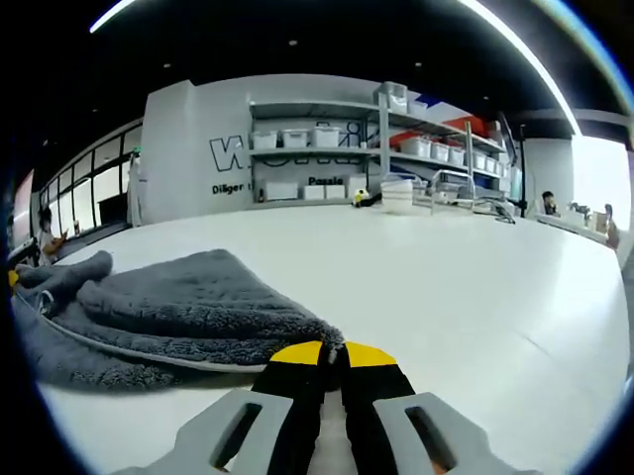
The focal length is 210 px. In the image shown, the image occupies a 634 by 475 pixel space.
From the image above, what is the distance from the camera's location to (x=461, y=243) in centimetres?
34.8

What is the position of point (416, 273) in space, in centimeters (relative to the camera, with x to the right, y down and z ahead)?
(10.5, 3.0, 23.4)

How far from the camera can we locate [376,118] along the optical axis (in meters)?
2.346

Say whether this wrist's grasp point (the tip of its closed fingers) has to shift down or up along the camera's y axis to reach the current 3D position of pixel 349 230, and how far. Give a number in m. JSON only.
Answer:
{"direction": "up", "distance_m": 0.097}

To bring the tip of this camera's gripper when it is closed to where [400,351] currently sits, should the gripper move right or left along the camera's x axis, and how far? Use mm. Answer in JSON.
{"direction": "right", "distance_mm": 36}

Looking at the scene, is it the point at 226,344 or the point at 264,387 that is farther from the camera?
the point at 226,344

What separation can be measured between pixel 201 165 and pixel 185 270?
2.682m

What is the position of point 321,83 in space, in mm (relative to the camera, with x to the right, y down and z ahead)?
(-91, -2303, 2258)

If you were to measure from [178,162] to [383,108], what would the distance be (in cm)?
261.5

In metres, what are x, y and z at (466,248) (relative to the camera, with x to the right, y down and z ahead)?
(0.245, 0.000, 0.316)

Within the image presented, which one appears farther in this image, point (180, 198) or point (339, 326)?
point (180, 198)

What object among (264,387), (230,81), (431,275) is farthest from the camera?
(230,81)

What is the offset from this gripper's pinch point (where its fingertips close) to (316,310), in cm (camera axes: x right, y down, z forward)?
(-2.1, -0.3, 4.5)

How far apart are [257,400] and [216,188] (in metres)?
2.812

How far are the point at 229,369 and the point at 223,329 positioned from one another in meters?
0.027

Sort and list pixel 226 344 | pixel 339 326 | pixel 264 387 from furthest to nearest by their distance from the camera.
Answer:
pixel 339 326
pixel 226 344
pixel 264 387

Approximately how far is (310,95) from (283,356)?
3.065 metres

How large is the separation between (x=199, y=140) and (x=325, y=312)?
2.950 meters

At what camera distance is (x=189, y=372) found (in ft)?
0.301

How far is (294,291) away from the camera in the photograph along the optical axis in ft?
0.670

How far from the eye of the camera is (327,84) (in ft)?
7.477

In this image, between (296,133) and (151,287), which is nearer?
(151,287)

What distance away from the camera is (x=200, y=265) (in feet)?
0.831

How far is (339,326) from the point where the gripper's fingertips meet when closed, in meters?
0.023

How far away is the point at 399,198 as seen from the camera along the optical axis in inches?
27.70

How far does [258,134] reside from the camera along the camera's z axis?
6.229 feet

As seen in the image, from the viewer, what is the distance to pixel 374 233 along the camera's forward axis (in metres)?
0.439
